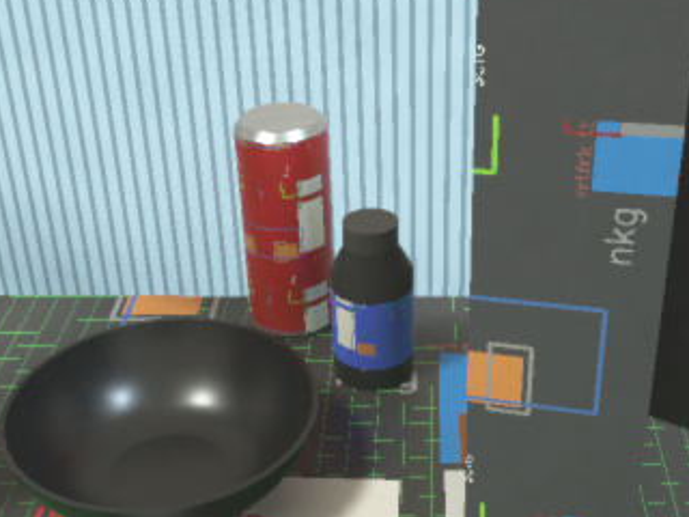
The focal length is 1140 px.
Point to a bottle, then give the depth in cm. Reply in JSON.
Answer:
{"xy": [371, 304], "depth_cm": 61.1}

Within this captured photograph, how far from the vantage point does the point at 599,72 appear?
12.30 inches

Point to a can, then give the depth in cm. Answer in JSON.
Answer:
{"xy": [285, 216], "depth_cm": 64.4}

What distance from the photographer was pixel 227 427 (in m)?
0.606

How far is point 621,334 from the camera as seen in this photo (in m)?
0.350

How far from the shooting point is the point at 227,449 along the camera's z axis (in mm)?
593

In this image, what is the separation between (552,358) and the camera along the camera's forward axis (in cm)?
36.0

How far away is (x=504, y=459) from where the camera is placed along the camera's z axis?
0.385 metres

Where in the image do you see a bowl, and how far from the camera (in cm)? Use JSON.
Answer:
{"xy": [160, 425], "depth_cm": 61.0}

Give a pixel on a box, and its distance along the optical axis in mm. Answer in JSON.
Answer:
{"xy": [573, 253], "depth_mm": 341}

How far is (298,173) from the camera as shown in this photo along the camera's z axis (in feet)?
2.077
